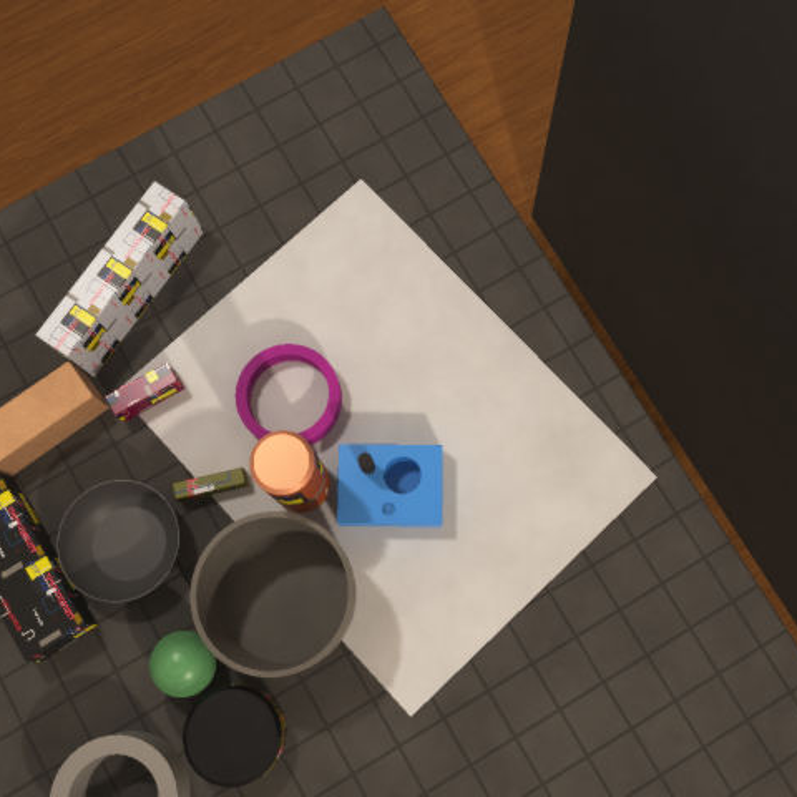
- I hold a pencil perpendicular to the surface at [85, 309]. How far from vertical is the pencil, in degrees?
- 0°
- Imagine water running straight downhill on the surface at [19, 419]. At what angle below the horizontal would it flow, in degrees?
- 0°
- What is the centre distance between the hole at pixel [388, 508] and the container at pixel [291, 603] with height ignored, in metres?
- 0.120 meters
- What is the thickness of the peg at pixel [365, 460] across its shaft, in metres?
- 0.013 meters
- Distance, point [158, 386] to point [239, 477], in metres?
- 0.112 meters
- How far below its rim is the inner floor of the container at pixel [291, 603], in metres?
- 0.084 meters
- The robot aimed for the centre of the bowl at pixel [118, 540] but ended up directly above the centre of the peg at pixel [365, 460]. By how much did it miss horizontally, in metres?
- 0.229 meters
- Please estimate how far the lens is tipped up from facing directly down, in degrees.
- 13°
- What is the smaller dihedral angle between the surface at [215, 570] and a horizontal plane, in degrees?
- 86°
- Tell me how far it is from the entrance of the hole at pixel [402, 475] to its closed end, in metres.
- 0.027 meters
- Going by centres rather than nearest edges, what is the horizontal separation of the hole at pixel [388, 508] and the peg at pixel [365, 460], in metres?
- 0.042 meters
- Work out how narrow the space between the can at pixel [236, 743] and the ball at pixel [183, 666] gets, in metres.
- 0.005 meters
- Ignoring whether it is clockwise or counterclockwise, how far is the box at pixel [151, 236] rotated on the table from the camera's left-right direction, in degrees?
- 56°
